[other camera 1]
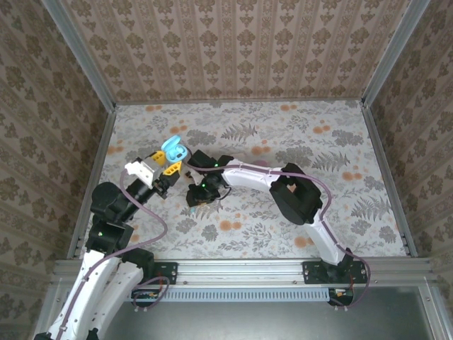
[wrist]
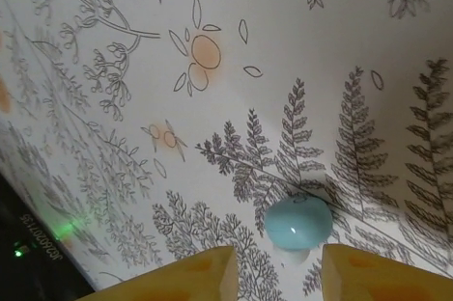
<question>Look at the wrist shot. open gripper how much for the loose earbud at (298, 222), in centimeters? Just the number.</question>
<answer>2.0</answer>
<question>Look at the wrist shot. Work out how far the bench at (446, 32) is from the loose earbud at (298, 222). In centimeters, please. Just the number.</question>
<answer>6.3</answer>
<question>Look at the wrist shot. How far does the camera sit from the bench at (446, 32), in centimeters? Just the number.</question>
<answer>8.2</answer>
